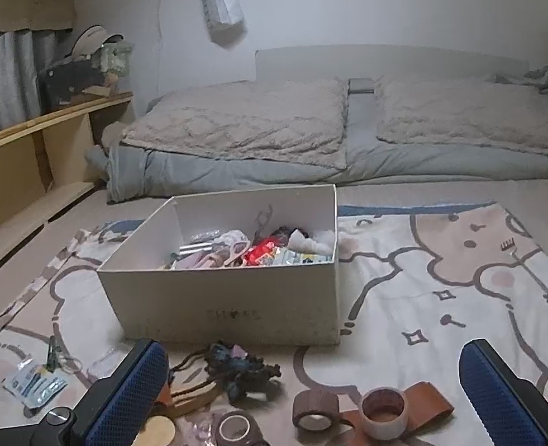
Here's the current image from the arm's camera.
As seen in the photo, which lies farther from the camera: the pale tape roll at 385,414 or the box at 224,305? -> The box.
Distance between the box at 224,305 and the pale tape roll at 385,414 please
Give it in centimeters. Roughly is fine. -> 22 cm.
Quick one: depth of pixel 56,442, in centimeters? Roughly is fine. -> 6 cm.
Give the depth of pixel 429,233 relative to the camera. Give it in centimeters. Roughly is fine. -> 59 cm.
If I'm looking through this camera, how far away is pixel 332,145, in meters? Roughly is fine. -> 0.94 m.
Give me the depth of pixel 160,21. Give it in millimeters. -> 1280 mm.
